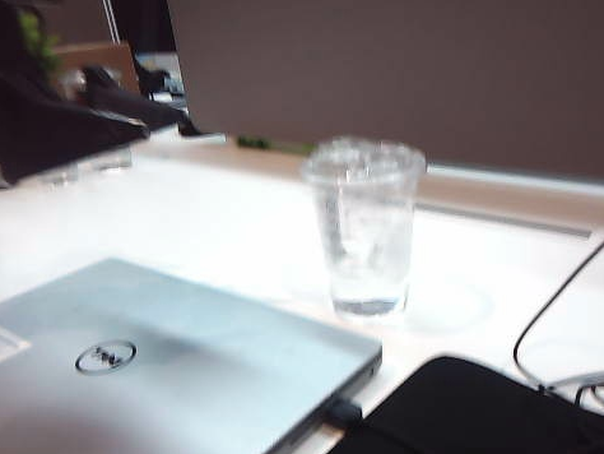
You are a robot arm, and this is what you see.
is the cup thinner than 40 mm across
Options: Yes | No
No
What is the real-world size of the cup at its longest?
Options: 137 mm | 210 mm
137 mm
